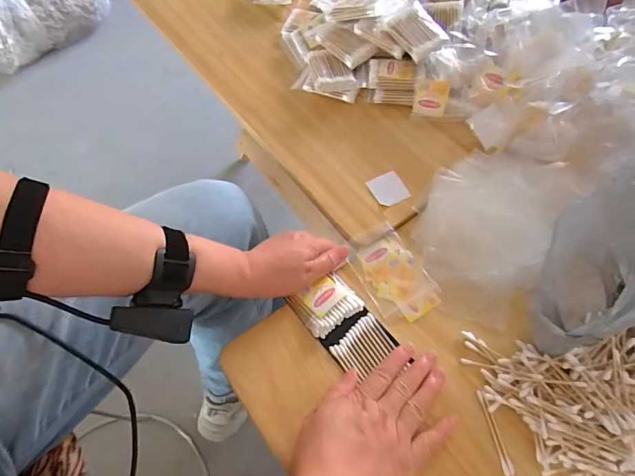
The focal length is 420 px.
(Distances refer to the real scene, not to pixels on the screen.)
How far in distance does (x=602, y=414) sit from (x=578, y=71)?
1.171 feet

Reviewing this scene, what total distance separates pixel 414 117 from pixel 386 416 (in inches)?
14.69

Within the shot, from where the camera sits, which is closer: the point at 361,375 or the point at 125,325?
the point at 125,325

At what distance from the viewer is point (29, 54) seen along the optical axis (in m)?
1.293

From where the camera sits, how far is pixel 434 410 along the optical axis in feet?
1.273

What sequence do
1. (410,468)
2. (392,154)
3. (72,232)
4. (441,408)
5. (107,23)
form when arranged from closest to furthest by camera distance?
(72,232) → (410,468) → (441,408) → (392,154) → (107,23)

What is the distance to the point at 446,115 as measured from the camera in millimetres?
546

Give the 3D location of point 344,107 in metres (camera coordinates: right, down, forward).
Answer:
(0.036, -0.177, 0.572)

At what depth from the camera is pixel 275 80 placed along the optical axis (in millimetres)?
609

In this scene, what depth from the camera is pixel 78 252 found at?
32.2 centimetres

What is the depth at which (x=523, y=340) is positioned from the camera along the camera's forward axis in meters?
0.408

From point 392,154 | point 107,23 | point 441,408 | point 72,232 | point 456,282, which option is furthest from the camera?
point 107,23

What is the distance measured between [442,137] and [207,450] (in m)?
0.722

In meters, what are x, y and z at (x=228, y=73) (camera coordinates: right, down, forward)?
(-0.134, -0.247, 0.634)

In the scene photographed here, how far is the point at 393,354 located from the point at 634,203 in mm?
232

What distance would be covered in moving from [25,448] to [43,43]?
1.366 meters

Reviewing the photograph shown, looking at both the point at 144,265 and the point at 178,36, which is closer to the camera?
the point at 144,265

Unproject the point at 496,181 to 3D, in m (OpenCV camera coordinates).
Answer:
(0.202, -0.063, 0.477)

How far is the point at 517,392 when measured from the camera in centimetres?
37.7

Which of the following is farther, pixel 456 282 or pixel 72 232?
pixel 456 282

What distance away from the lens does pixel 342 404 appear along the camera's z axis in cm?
37.2

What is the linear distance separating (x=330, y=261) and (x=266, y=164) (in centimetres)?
69.7

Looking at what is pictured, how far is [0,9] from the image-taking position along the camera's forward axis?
1231 mm
